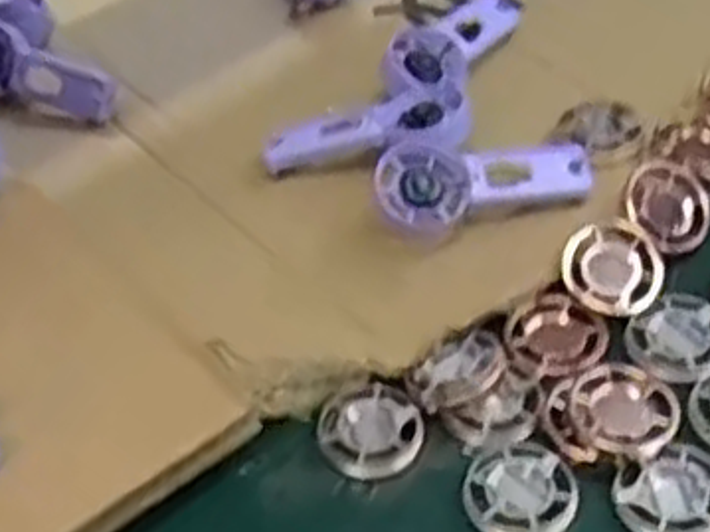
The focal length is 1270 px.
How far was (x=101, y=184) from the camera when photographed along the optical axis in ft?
1.95

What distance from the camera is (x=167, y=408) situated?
0.48 metres

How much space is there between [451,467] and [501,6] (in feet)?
0.84

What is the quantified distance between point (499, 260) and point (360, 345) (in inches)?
2.94

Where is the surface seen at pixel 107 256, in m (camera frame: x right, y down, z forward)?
(-0.108, -0.004, 0.551)

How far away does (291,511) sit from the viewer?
1.550ft

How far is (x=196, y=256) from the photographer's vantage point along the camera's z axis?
0.56 meters

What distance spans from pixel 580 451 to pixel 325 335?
0.11 m

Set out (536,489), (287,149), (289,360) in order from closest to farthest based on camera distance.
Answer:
(536,489)
(289,360)
(287,149)

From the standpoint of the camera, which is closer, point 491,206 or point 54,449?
point 54,449

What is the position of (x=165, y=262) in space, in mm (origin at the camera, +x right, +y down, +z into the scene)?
(-83, -2, 551)

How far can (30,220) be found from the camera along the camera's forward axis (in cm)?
56.5

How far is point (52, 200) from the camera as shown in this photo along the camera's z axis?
0.57 meters

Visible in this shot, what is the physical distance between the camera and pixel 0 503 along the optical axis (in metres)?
0.46

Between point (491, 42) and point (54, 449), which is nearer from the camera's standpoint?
point (54, 449)

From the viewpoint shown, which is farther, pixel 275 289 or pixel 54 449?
pixel 275 289

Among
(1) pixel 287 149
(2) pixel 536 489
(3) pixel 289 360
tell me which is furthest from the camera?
(1) pixel 287 149

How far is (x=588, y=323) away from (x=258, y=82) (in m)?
0.24

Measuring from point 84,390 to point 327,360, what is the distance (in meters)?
0.10

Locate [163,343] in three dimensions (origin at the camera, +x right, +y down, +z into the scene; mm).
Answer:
(-76, 31, 504)

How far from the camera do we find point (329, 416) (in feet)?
1.62

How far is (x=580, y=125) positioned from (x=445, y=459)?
0.18 meters

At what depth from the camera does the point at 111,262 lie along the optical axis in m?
0.55
